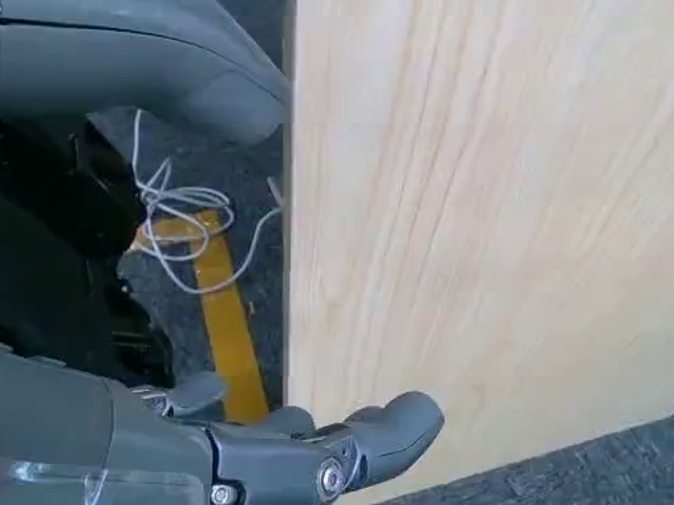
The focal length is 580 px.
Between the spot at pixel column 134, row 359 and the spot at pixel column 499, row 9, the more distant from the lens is the spot at pixel column 134, row 359.
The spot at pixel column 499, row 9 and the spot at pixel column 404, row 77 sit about 0.045 m from each other.
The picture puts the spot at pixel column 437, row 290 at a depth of 0.386 m.
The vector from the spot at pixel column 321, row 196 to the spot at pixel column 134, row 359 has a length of 0.163 m.
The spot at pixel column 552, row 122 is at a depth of 0.296 m.
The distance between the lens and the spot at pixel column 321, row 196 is 0.284 m.
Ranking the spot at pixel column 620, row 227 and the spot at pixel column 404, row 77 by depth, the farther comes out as the spot at pixel column 620, row 227.
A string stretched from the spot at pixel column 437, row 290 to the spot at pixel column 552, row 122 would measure 0.134 m.
